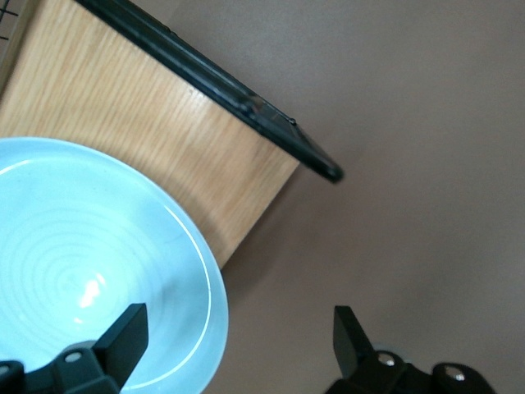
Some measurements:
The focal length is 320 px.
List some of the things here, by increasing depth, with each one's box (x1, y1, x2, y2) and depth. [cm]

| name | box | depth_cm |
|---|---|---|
| wooden board | [0, 0, 298, 267] | 15.7 |
| light blue plate | [0, 138, 228, 394] | 18.1 |

